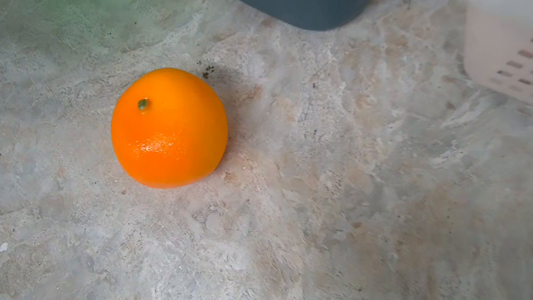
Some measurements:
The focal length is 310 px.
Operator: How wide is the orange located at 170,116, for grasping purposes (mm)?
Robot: roughly 74 mm
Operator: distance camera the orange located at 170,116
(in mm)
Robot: roughly 186 mm
